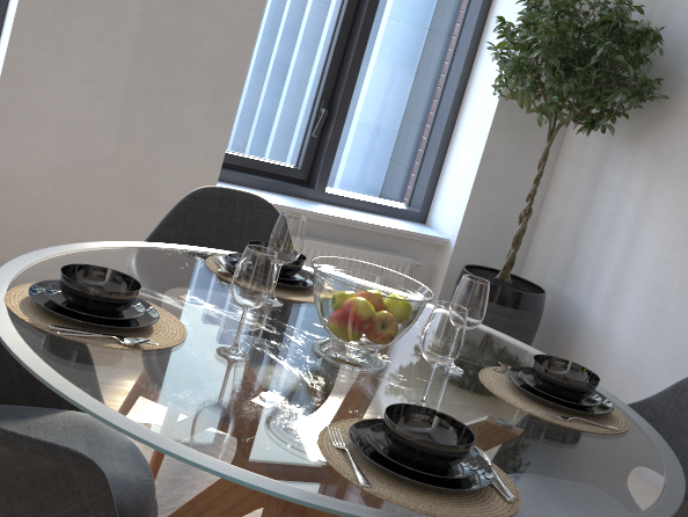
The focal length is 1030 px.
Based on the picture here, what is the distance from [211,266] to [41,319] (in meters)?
0.77

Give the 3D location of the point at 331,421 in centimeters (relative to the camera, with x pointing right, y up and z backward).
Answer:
(-2, -29, -187)

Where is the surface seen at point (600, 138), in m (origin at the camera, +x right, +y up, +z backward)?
(1.27, 0.59, -5.01)

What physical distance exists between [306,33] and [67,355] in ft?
11.5

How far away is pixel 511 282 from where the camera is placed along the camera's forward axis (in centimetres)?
487

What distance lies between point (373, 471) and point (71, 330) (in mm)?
632

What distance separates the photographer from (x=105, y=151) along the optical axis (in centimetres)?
440

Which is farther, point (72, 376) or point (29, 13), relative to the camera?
point (29, 13)

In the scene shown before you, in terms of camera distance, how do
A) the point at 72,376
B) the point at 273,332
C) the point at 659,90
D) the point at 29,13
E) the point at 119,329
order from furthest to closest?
1. the point at 659,90
2. the point at 29,13
3. the point at 273,332
4. the point at 119,329
5. the point at 72,376

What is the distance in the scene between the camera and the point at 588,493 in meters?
1.88

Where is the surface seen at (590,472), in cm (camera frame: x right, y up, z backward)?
(47, -41, -198)

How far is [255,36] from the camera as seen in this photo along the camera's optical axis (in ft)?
14.7

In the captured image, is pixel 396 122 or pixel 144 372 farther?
pixel 396 122

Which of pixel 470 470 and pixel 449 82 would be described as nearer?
pixel 470 470

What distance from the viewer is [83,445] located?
217cm

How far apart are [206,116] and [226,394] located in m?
2.84

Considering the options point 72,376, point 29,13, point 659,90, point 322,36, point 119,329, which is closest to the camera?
point 72,376

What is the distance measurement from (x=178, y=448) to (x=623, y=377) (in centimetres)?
339

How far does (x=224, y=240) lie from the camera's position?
3.16m

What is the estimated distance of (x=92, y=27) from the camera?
4223mm

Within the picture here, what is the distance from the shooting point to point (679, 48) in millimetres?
4606

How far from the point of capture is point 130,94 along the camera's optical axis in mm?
4368

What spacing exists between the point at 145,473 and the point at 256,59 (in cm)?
317
